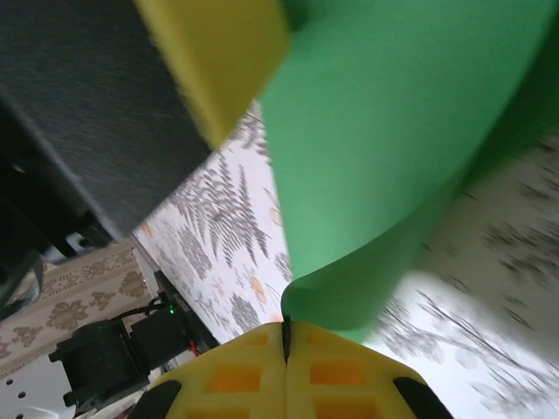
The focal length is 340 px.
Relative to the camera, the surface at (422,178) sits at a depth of 0.084 m.
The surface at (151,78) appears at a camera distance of 0.066 m.
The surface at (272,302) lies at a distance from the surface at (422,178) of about 0.133 m.
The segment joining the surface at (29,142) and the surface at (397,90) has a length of 0.084 m.
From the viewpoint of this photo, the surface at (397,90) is 0.081 m away.
